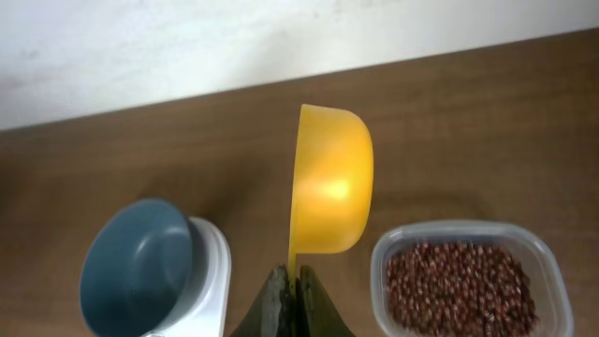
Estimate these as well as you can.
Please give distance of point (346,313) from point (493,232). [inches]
Approx. 7.3 inches

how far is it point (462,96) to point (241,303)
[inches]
Approx. 16.7 inches

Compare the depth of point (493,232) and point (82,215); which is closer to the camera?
Point (493,232)

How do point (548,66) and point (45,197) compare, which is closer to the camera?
Point (548,66)

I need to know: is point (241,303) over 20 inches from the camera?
No

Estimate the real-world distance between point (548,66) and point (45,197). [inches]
Approx. 36.1 inches

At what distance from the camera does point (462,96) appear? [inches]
Approx. 17.1 inches

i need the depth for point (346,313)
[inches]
Approx. 14.3 inches

